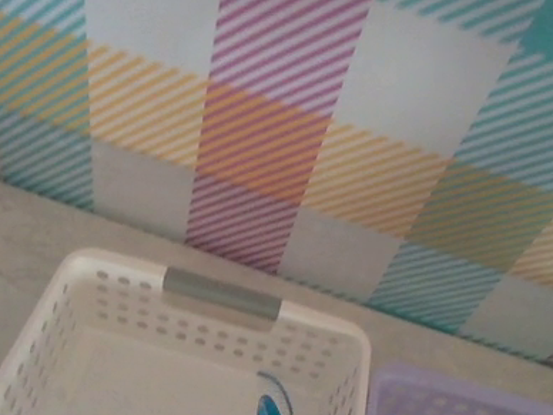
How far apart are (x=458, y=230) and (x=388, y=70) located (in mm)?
144

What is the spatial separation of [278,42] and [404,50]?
0.078 m

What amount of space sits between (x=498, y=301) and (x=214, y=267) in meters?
0.246

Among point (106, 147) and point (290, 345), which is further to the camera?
point (106, 147)

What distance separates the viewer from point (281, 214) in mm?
459

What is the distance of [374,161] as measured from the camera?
1.318 ft

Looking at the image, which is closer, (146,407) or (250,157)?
(146,407)

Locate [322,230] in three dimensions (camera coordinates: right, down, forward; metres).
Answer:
(0.038, 0.019, 0.460)

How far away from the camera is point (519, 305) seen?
466 mm

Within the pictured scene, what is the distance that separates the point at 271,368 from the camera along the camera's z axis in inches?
16.31

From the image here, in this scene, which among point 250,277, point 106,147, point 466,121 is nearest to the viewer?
point 466,121

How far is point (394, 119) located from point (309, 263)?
16.6 cm

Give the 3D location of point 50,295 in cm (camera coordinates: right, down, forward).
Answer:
(-13.9, 5.5, 34.3)

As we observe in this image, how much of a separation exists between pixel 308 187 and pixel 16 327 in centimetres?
24.2

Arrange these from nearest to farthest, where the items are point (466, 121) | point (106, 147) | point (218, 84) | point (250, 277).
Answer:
point (466, 121)
point (218, 84)
point (106, 147)
point (250, 277)

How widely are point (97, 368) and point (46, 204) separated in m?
0.170

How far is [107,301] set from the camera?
393 millimetres

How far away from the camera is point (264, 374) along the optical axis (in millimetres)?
417

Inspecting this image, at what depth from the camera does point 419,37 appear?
334 millimetres

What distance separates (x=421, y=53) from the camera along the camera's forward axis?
1.115 feet

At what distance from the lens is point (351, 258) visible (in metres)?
0.475

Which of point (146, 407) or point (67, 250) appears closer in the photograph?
point (146, 407)

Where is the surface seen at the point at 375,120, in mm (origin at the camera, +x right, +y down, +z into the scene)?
(67, -58, 379)
